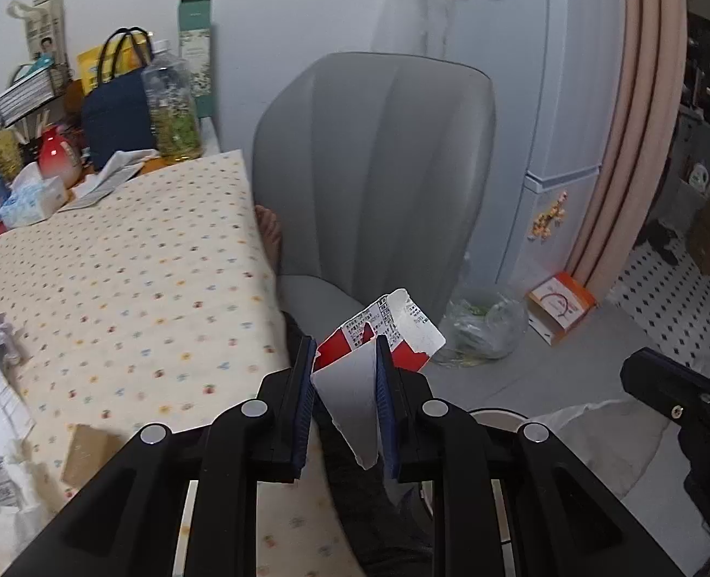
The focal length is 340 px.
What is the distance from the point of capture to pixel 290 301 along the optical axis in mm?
670

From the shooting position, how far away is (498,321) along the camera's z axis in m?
0.90

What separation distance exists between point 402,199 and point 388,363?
0.43 metres

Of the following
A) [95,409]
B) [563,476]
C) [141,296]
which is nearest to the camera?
[563,476]

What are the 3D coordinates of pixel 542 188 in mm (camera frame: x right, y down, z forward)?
(522, -263, 789)

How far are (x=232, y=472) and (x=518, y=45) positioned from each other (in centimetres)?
96.6

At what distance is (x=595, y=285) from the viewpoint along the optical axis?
1.10m

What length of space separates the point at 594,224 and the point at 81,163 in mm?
1629

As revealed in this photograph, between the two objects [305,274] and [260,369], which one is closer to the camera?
[260,369]

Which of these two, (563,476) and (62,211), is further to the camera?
(62,211)

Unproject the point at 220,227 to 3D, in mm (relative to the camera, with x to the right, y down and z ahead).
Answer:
(-152, -68, 353)

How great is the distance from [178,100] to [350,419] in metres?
0.57

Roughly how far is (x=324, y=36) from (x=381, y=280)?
77.7 centimetres

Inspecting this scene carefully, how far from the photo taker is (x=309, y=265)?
0.71 meters

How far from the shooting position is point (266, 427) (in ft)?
0.25

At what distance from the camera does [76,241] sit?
0.34 m

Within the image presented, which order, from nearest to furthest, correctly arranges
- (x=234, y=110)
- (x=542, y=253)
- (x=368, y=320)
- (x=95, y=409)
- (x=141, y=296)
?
(x=368, y=320), (x=95, y=409), (x=141, y=296), (x=234, y=110), (x=542, y=253)

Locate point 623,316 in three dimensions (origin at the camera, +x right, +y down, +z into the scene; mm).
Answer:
(1212, 156, 1145)

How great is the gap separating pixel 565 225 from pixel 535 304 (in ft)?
1.02

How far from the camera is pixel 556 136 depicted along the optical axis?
682 mm

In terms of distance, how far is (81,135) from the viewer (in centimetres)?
56.0

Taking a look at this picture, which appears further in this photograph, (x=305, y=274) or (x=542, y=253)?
(x=542, y=253)

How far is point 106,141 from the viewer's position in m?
0.48
